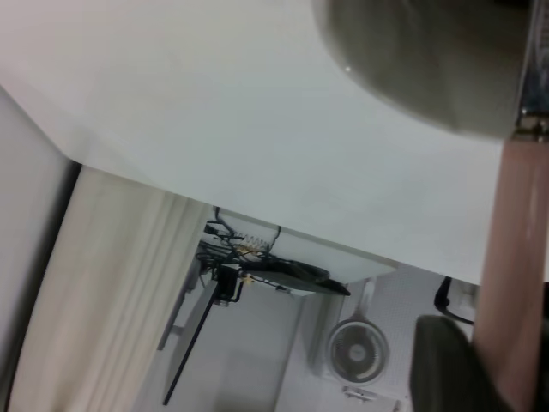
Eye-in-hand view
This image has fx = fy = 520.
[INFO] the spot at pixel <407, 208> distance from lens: 46.5 centimetres.
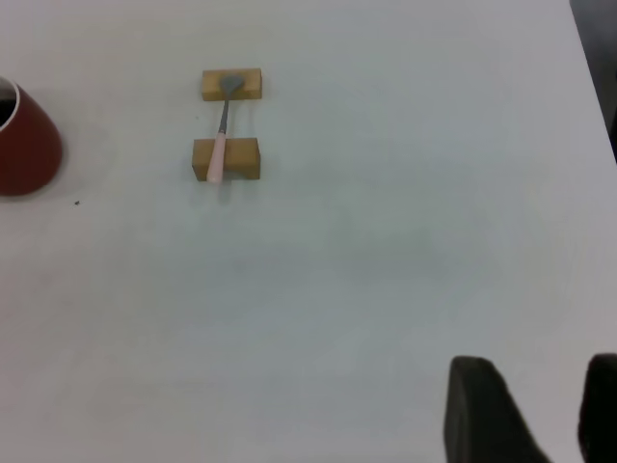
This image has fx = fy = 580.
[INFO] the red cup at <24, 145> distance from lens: 53.2 centimetres.
